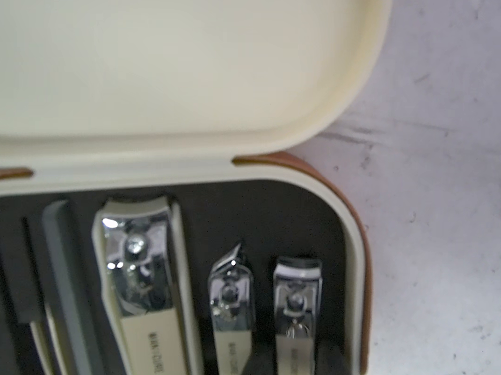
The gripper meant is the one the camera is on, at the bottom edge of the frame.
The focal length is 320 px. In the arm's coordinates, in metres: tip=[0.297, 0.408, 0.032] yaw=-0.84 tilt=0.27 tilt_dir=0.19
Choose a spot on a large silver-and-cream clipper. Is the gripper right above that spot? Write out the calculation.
Large silver-and-cream clipper: pixel (145, 297)
Going straight down, the gripper lands at: (294, 362)
Error right in the image: about -0.038 m
Error up in the image: about 0.028 m
Image right, in the arm's axes = (cos(yaw), sin(yaw)) = (cos(-0.84), sin(-0.84)) = (0.667, -0.745)
Image up, in the arm's axes = (-sin(yaw), cos(yaw)) = (0.745, 0.667)
Move = error right * image right + error up * image up = -0.038 * (0.667, -0.745) + 0.028 * (0.745, 0.667) = (-0.004, 0.047) m
New position = tip + move = (0.297, 0.408) + (-0.004, 0.047) = (0.293, 0.455) m
Length of the move = sqrt((-0.004)^2 + 0.047^2) = 0.047 m
Lined up (within 0.02 m)? 0.047 >= 0.02, so no
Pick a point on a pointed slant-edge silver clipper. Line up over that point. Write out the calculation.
Pointed slant-edge silver clipper: pixel (230, 301)
Going straight down, the gripper lands at: (294, 362)
Error right in the image: about -0.018 m
Error up in the image: about 0.024 m
Image right, in the arm's axes = (cos(yaw), sin(yaw)) = (cos(-0.84), sin(-0.84)) = (0.667, -0.745)
Image up, in the arm's axes = (-sin(yaw), cos(yaw)) = (0.745, 0.667)
Move = error right * image right + error up * image up = -0.018 * (0.667, -0.745) + 0.024 * (0.745, 0.667) = (0.006, 0.029) m
New position = tip + move = (0.297, 0.408) + (0.006, 0.029) = (0.303, 0.437) m
Length of the move = sqrt(0.006^2 + 0.029^2) = 0.030 m
Lined up already (within 0.02 m)? 0.030 >= 0.02, so no
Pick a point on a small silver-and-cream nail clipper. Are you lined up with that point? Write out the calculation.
Small silver-and-cream nail clipper: pixel (292, 321)
Going straight down, the gripper lands at: (294, 362)
Error right in the image: about -0.001 m
Error up in the image: about 0.017 m
Image right, in the arm's axes = (cos(yaw), sin(yaw)) = (cos(-0.84), sin(-0.84)) = (0.667, -0.745)
Image up, in the arm's axes = (-sin(yaw), cos(yaw)) = (0.745, 0.667)
Move = error right * image right + error up * image up = -0.001 * (0.667, -0.745) + 0.017 * (0.745, 0.667) = (0.012, 0.012) m
New position = tip + move = (0.297, 0.408) + (0.012, 0.012) = (0.309, 0.420) m
Length of the move = sqrt(0.012^2 + 0.012^2) = 0.017 m
Lined up (within 0.02 m)? 0.017 < 0.02, so yes
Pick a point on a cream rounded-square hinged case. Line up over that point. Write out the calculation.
Cream rounded-square hinged case: pixel (121, 29)
Going straight down, the gripper lands at: (294, 362)
Error right in the image: about -0.037 m
Error up in the image: about 0.084 m
Image right, in the arm's axes = (cos(yaw), sin(yaw)) = (cos(-0.84), sin(-0.84)) = (0.667, -0.745)
Image up, in the arm's axes = (-sin(yaw), cos(yaw)) = (0.745, 0.667)
Move = error right * image right + error up * image up = -0.037 * (0.667, -0.745) + 0.084 * (0.745, 0.667) = (0.038, 0.084) m
New position = tip + move = (0.297, 0.408) + (0.038, 0.084) = (0.335, 0.492) m
Length of the move = sqrt(0.038^2 + 0.084^2) = 0.092 m
Lined up already (within 0.02 m)? 0.092 >= 0.02, so no
